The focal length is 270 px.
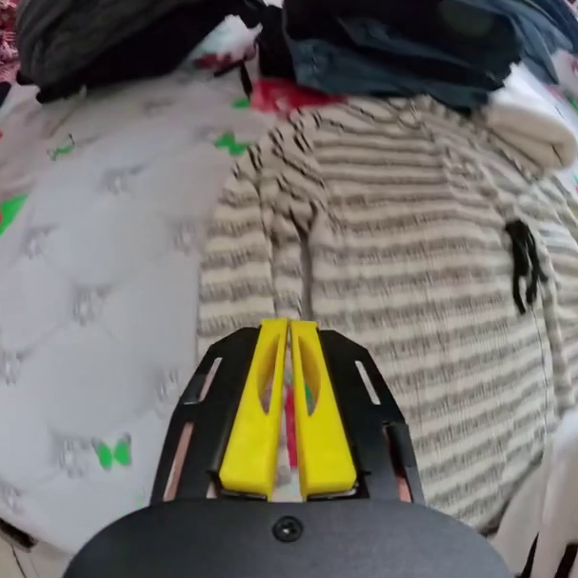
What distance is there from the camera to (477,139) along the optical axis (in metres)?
0.373

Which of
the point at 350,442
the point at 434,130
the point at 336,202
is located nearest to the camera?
the point at 350,442

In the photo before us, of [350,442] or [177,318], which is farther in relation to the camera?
[177,318]

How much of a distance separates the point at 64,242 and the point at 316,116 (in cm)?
34.8

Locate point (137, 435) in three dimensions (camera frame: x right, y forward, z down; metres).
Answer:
(-0.128, 0.180, 0.118)

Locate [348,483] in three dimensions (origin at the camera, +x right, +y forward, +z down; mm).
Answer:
(15, 55, 48)

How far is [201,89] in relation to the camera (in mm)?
337

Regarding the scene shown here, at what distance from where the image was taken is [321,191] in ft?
0.917

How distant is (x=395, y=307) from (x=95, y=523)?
13.60 inches

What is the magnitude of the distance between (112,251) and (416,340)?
11.96 inches

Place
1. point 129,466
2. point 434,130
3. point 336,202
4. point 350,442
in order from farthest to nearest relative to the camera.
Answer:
point 434,130
point 336,202
point 129,466
point 350,442

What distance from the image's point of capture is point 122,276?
22.7cm

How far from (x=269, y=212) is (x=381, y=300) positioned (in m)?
0.137

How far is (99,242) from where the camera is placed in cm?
23.7

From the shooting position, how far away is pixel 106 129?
0.974ft

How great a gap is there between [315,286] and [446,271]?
134 millimetres

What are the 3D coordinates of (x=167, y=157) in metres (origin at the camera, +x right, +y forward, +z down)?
(-0.143, 0.281, -0.158)

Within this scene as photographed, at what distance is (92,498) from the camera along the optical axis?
149 millimetres

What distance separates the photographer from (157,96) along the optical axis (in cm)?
32.8

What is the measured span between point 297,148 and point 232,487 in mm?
331

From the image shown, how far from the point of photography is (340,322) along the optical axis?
8.98 inches

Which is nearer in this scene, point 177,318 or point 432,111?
point 177,318

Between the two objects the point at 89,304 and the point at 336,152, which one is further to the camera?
the point at 336,152
